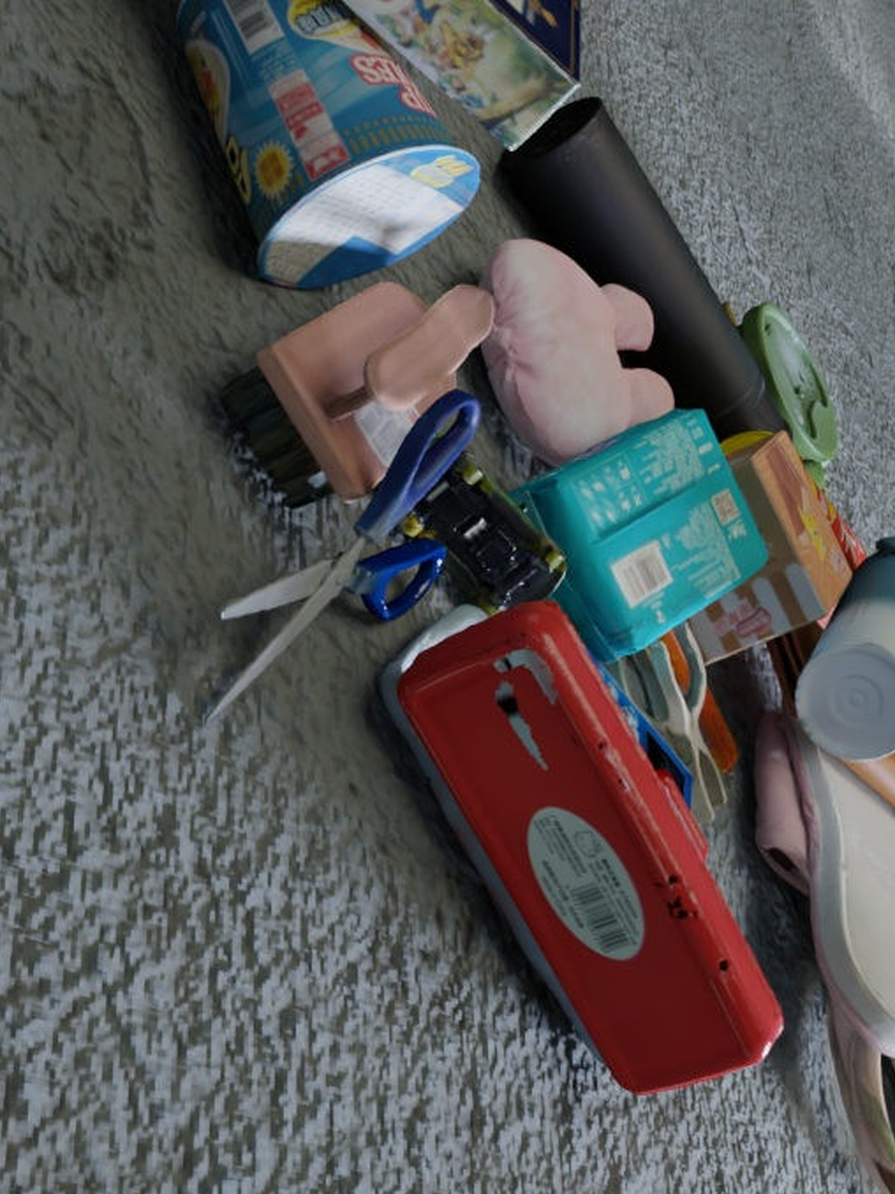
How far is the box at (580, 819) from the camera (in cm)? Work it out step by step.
Edge pixels: (462, 629), (720, 1077)
Physical span across the line of sight ≈ 20.7 cm
Apparent span = sqrt((720 - 462)^2 + (1077 - 629)^2) = 517 px
Focal length ≈ 1620 px
Depth = focal length * physical span / apparent span = 1620 * 20.7 / 517 = 64.9 cm
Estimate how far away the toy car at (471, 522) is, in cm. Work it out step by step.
Edge pixels: (438, 483), (545, 598)
Physical span across the line of sight ≈ 6.7 cm
Apparent span = sqrt((545 - 438)^2 + (598 - 483)^2) = 157 px
Depth = focal length * physical span / apparent span = 1620 * 6.7 / 157 = 69.1 cm
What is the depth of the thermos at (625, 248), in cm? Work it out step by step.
Edge pixels: (544, 123), (735, 436)
Physical span across the line of sight ≈ 21.8 cm
Apparent span = sqrt((735 - 544)^2 + (436 - 123)^2) = 367 px
Depth = focal length * physical span / apparent span = 1620 * 21.8 / 367 = 96.2 cm
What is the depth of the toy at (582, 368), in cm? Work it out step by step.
Edge pixels: (553, 247), (553, 466)
Physical span across the line of sight ≈ 11.4 cm
Apparent span = 466 - 247 = 219 px
Depth = focal length * physical span / apparent span = 1620 * 11.4 / 219 = 84.3 cm
